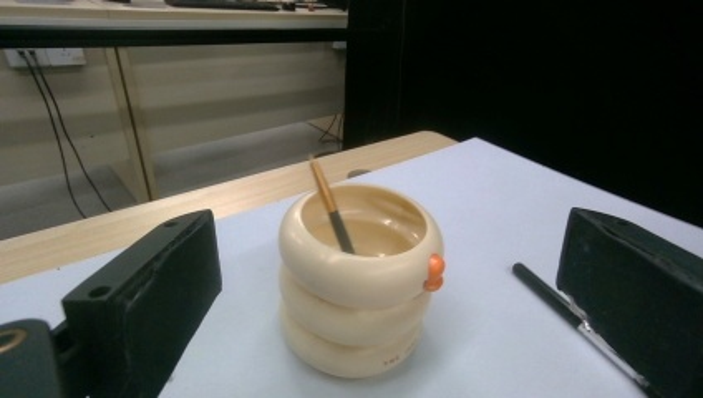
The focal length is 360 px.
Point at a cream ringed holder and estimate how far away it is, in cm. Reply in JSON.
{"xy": [362, 279], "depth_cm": 18.5}
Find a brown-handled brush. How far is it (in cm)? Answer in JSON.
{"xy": [330, 203], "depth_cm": 23.3}
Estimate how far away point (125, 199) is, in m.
1.437
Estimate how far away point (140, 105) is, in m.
1.252
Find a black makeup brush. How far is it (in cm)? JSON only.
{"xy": [571, 319], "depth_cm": 28.8}
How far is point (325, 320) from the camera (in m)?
0.205
